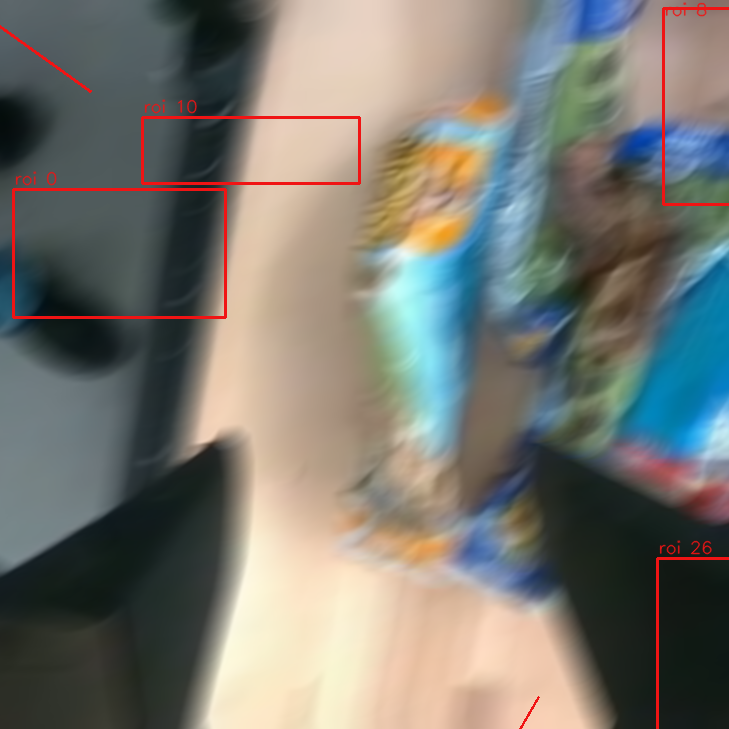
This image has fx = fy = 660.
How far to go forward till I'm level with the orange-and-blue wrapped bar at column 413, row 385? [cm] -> 6.5 centimetres
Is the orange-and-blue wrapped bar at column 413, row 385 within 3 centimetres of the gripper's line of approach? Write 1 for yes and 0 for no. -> 1
